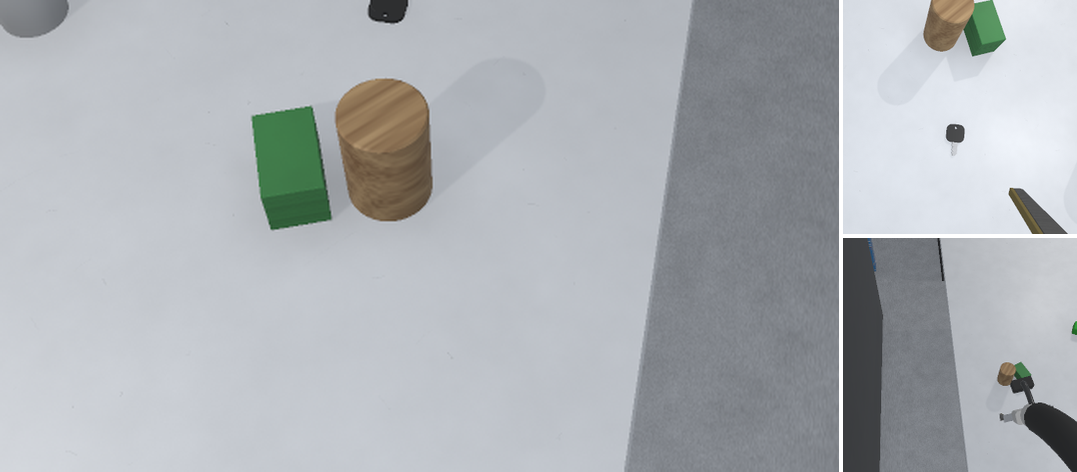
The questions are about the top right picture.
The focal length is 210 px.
**Find the depth of the point at (929, 124).
A. 29.4cm
B. 104.9cm
C. 55.5cm**
A

**closer one? the key seen at (955, 136) / the cylinder seen at (947, 15)
A. the key
B. the cylinder**
B

**which is nearer, the point at (921, 91) or the point at (1074, 3)
A. the point at (1074, 3)
B. the point at (921, 91)**
B

**How distant is the key seen at (955, 136) from the cylinder seen at (947, 15)?
A. 4.5cm
B. 8.3cm
C. 15.4cm**
C

**The block seen at (984, 29) — depth?
A. 63.0cm
B. 14.6cm
C. 30.3cm**
C

